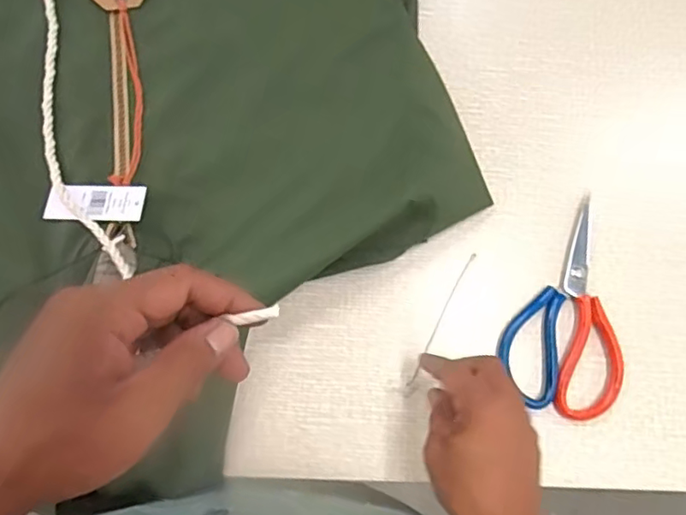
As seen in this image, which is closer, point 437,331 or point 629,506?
point 437,331

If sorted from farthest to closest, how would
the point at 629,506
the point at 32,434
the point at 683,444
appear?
the point at 629,506 > the point at 683,444 > the point at 32,434

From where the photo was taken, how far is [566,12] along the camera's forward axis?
22.32 inches

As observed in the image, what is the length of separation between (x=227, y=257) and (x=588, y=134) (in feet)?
1.149

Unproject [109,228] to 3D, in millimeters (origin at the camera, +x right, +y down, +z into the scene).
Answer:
(-193, -24, 476)

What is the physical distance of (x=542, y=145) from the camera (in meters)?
0.536

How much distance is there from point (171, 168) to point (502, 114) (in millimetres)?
309

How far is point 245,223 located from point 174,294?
0.242 m

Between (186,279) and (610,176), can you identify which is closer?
(186,279)

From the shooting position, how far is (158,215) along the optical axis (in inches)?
19.23

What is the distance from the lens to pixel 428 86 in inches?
19.84

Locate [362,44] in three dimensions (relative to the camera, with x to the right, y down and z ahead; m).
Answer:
(0.017, -0.193, 0.520)

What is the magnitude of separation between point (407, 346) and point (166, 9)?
0.376 metres

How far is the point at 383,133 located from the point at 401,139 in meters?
0.016

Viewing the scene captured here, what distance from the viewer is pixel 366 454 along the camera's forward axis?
0.476m

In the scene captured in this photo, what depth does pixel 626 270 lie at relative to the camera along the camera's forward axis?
0.513 metres

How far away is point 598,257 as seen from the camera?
51.0 cm

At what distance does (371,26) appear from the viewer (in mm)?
523

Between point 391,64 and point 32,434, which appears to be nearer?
point 32,434

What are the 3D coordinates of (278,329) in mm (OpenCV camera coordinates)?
(-56, 62, 494)

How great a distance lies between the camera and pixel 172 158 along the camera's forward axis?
500 millimetres

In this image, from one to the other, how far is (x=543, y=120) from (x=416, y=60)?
0.136 metres

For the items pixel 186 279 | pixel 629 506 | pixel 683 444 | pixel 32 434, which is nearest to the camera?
pixel 32 434
